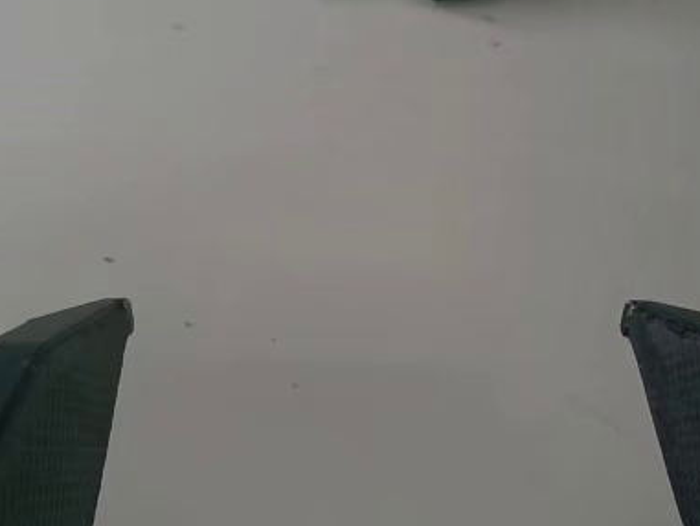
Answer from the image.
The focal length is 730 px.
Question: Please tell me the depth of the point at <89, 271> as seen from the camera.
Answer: 188 mm

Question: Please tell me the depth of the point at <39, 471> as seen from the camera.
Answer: 69 mm

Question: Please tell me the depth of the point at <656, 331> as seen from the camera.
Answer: 96 mm

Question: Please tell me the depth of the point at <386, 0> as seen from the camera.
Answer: 290 mm

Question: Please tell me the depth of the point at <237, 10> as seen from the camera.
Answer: 279 mm

